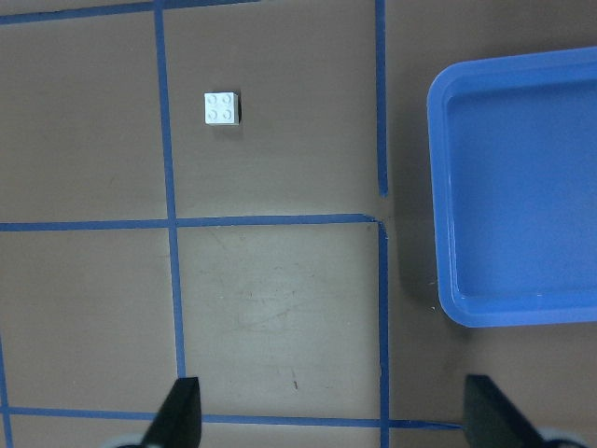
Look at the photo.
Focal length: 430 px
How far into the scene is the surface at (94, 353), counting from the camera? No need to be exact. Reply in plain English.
From the viewpoint of this photo, the surface at (94, 353) is 21 inches away.

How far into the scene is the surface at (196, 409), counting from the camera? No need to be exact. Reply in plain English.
From the viewpoint of this photo, the surface at (196, 409) is 5 inches away.

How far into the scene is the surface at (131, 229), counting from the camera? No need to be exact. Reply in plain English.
From the viewpoint of this photo, the surface at (131, 229) is 20 inches away.

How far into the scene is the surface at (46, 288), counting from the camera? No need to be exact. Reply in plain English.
From the viewpoint of this photo, the surface at (46, 288) is 21 inches away.

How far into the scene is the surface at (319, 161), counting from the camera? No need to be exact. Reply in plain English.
From the viewpoint of this photo, the surface at (319, 161) is 19 inches away.

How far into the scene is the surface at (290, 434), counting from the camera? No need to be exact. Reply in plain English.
From the viewpoint of this photo, the surface at (290, 434) is 20 inches away.

